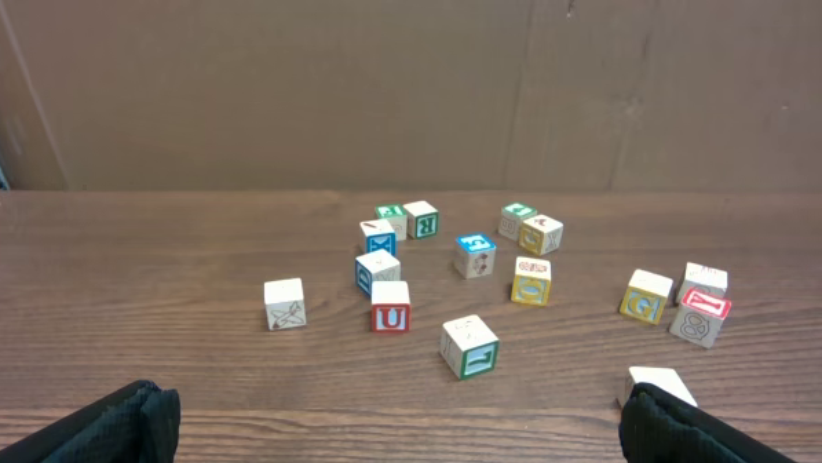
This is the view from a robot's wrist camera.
How far does the camera sit from the blue-edged cube at column 474, row 250? I need it in mm.
Approximately 418 mm.
How far does the camera sit from the white cube at column 285, row 298? I need it in mm.
Approximately 356 mm.
How much left-right adjustment before the fingers are lined up with the white cube at column 285, row 298? I need it in mm.
77 mm to the left, roughly.
